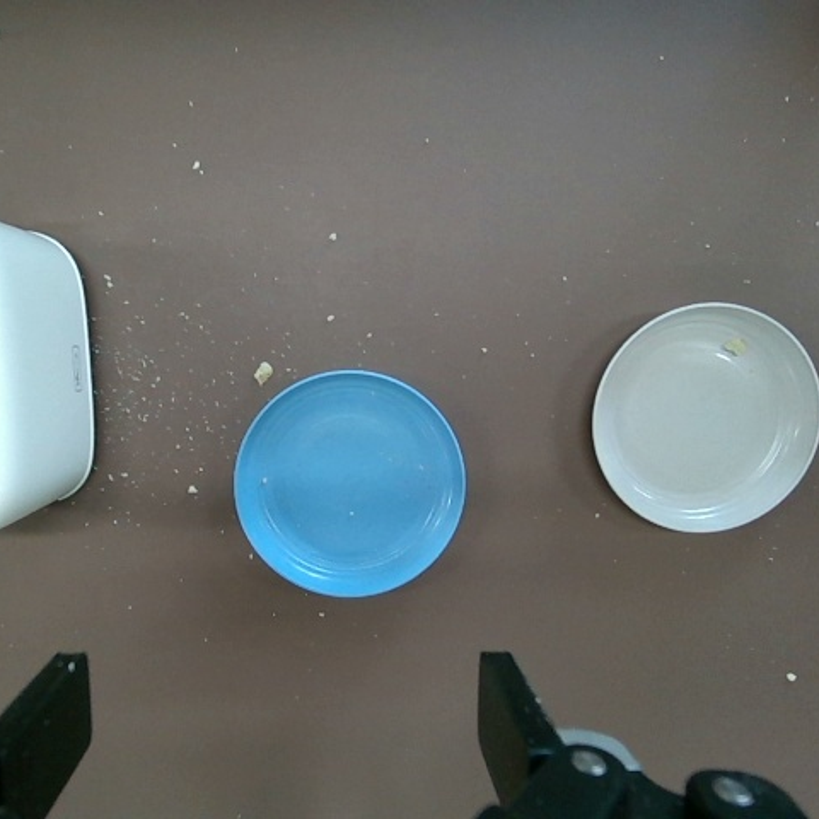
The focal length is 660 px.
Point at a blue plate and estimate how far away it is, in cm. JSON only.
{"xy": [350, 476], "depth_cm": 58.4}
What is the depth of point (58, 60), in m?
0.55
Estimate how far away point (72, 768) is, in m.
0.14
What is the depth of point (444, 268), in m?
0.57
